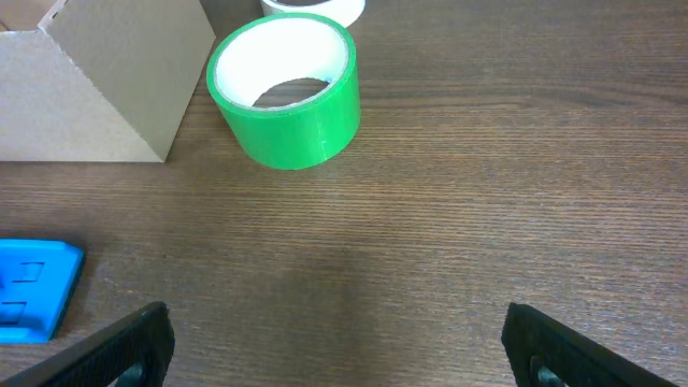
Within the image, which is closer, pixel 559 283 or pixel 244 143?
pixel 559 283

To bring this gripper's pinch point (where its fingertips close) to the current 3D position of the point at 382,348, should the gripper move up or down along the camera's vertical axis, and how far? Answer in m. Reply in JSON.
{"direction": "down", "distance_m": 0.041}

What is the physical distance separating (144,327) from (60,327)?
0.16 metres

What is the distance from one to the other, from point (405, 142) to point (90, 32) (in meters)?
0.18

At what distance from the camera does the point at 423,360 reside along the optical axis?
0.16m

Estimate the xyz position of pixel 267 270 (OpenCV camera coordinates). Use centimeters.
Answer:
(-4.1, 4.3, 19.4)

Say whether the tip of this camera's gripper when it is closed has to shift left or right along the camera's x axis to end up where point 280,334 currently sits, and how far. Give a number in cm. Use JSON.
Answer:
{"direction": "left", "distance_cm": 3.1}

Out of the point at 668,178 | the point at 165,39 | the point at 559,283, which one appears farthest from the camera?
the point at 165,39

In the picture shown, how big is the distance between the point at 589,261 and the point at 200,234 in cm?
21.5

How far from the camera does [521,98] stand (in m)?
0.23

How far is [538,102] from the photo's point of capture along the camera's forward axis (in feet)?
0.76

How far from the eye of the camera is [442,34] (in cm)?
27.4

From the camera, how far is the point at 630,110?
220 mm

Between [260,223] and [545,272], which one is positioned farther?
[260,223]

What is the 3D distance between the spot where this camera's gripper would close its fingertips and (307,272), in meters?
0.10

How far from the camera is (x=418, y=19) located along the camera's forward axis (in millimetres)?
286

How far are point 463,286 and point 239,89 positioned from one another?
188 mm

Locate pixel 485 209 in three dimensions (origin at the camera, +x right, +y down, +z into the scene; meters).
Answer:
(0.082, 0.010, 0.198)

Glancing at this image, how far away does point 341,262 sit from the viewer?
19.2cm

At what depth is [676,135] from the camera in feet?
0.68

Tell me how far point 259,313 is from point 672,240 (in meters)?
0.22

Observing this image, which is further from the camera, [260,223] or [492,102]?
[492,102]

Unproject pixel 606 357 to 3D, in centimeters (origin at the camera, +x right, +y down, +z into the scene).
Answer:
(5.0, 3.1, 6.4)

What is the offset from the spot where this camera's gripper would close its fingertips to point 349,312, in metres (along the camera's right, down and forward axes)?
(0.005, 0.026, 0.083)

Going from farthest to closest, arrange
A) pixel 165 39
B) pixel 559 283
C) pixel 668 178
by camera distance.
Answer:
pixel 165 39 → pixel 668 178 → pixel 559 283

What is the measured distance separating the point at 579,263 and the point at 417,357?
0.10m

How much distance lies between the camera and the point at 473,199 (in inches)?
7.94
